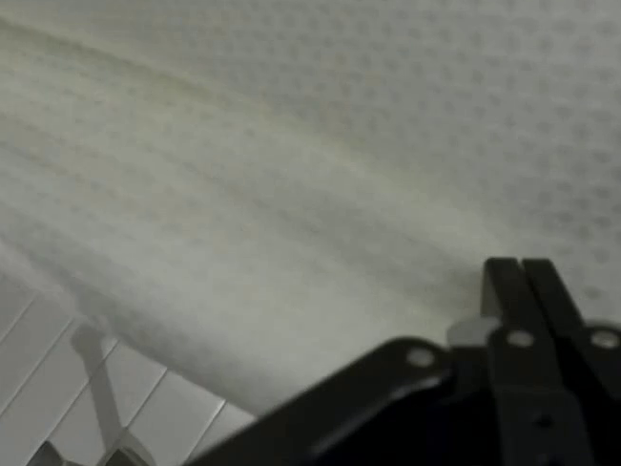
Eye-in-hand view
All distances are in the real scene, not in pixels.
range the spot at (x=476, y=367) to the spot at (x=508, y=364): 0.9 cm
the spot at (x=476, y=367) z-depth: 12.3 cm
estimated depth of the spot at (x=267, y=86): 20.6 cm
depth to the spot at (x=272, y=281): 19.1 cm
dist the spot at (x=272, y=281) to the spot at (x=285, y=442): 9.5 cm
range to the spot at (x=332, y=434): 9.8 cm
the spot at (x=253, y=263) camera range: 19.5 cm
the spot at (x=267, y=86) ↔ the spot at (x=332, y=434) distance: 12.9 cm
